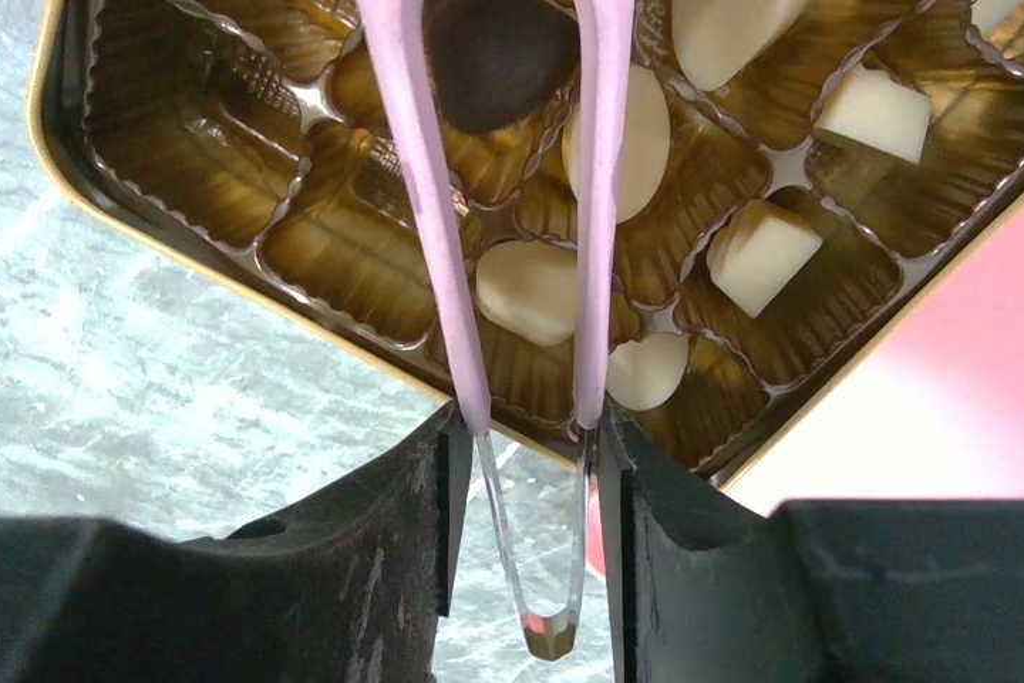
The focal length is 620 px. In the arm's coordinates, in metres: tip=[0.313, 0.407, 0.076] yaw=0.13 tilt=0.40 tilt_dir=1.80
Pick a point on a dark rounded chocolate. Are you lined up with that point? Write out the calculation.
Dark rounded chocolate: pixel (501, 41)
Going straight down, the gripper lands at: (542, 369)
Gap right in the picture ~ -0.006 m
Gap up in the picture ~ 0.082 m
Picture right, in the arm's axes = (cos(yaw), sin(yaw)) = (cos(0.13), sin(0.13)) = (0.992, 0.130)
Picture up, in the arm's axes = (-sin(yaw), cos(yaw)) = (-0.130, 0.992)
Move = gap right * picture right + gap up * picture up = -0.006 * (0.992, 0.130) + 0.082 * (-0.130, 0.992) = (-0.017, 0.081) m
New position = tip + move = (0.313, 0.407) + (-0.017, 0.081) = (0.296, 0.488) m
Length of the move = sqrt((-0.017)**2 + 0.081**2) = 0.083 m
Lined up (within 0.02 m)? 0.083 >= 0.02, so no
